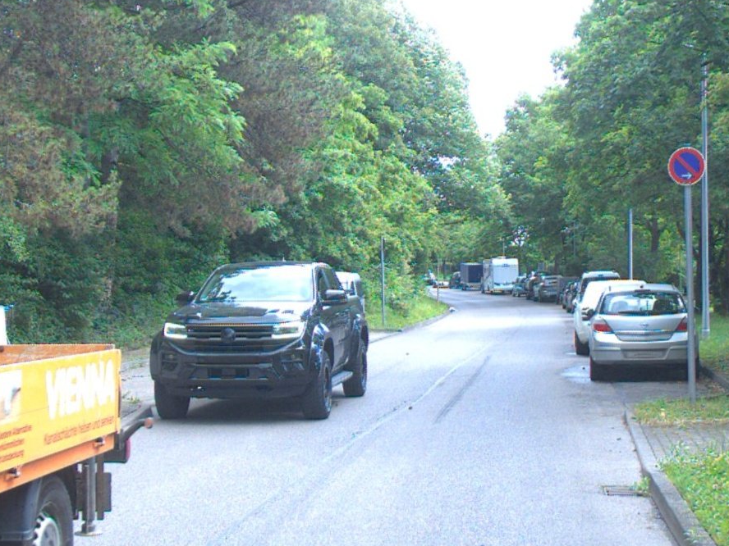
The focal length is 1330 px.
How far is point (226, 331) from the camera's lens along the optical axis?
15.2 metres

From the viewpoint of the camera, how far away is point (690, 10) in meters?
20.2

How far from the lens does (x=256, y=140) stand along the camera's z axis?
30.9 m

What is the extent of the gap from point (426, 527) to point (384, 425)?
20.5 feet

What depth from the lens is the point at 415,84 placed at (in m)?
77.9

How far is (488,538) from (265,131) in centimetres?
2289

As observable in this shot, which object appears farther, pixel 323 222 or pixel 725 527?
pixel 323 222

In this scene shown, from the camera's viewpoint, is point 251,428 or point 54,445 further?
point 251,428

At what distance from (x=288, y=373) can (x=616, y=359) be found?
7155mm

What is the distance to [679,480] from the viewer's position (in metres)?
9.42

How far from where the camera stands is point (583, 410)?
16.0 meters

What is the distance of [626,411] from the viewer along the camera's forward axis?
51.3 feet

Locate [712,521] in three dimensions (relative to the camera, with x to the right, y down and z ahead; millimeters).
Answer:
(2051, 1397, 7805)

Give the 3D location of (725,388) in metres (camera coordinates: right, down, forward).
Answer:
(5.03, 1.53, 18.48)

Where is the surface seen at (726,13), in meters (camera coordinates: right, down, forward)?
(5.50, -3.76, 20.13)

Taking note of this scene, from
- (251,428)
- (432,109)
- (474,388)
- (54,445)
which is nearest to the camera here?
(54,445)

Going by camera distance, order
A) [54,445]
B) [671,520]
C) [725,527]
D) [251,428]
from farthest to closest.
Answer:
[251,428] → [671,520] → [725,527] → [54,445]

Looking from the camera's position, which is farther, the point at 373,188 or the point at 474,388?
the point at 373,188

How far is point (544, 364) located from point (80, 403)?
19722 mm

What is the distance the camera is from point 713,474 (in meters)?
9.52

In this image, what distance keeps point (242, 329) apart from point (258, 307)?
28.9 inches

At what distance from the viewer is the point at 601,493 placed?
32.4 feet

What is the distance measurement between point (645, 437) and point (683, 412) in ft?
5.88
